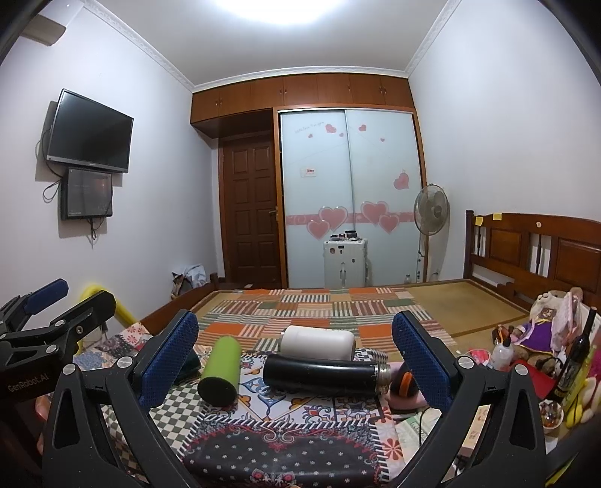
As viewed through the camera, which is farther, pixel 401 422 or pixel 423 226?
pixel 423 226

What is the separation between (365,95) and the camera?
6.631 feet

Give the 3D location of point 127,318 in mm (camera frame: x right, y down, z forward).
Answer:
(-1158, 484, 1257)

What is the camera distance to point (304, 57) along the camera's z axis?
1.792 meters

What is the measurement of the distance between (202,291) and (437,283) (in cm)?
162.2

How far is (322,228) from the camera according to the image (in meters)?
2.303

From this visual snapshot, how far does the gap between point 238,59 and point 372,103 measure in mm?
1489

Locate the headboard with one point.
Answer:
(533,244)

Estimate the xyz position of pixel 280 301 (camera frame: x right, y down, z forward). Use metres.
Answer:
(-0.081, 0.312, 1.343)

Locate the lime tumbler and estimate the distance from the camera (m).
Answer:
(222,369), 0.332 m

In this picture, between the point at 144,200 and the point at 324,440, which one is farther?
the point at 144,200

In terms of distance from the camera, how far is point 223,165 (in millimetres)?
2934

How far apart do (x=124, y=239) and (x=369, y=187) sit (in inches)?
87.49

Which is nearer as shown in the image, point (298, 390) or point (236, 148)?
point (298, 390)

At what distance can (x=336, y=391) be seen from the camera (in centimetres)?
31.3

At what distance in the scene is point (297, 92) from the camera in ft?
6.847

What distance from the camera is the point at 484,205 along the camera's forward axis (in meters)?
1.170

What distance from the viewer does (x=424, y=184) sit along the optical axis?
209.3cm

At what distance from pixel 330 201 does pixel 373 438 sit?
7.151ft
